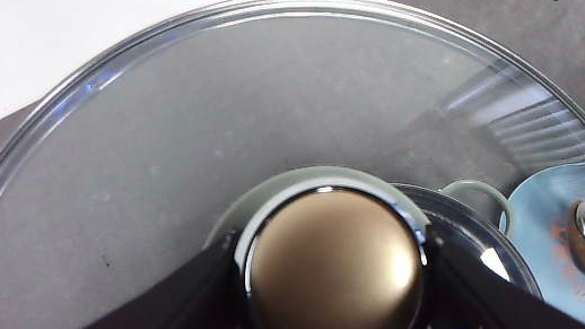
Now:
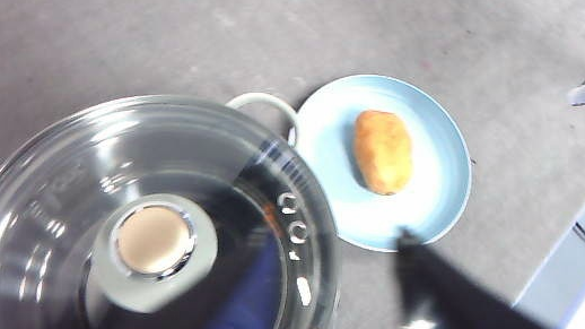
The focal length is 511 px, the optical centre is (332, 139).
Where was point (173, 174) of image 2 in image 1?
hidden
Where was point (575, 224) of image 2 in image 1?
out of view
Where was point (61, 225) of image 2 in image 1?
hidden
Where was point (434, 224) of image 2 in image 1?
out of view
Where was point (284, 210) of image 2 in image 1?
hidden
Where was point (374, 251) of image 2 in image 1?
out of view
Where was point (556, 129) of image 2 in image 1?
out of view
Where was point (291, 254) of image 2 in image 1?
out of view
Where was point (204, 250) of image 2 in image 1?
hidden
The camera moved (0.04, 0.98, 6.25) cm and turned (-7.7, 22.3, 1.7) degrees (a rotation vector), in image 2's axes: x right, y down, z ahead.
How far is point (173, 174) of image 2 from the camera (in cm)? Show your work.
Same point in image 1: hidden, so can't triangulate
Depth ≈ 40.9 cm
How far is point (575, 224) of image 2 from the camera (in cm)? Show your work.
Same point in image 1: out of view, so can't triangulate
Depth ≈ 59.3 cm
